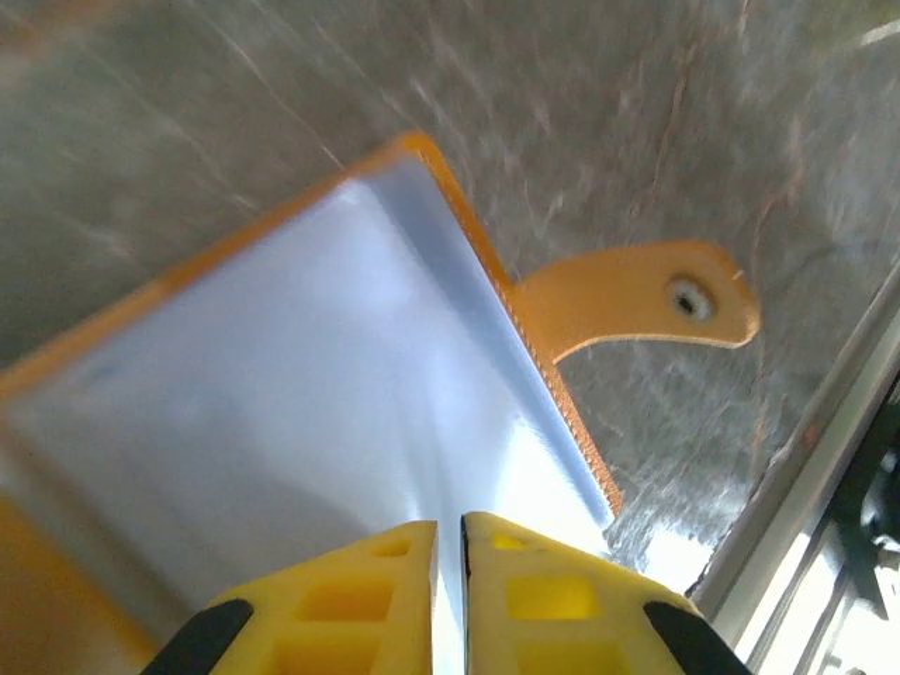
> how much do we translate the arm in the plane at right angles to the fingers to target the card holder at pixel (280, 394)
Use millimeters.
Left: 29 mm, up: 22 mm
> how far ahead along the gripper direction is the card holder at pixel (280, 394)
Use millimeters.
12 mm
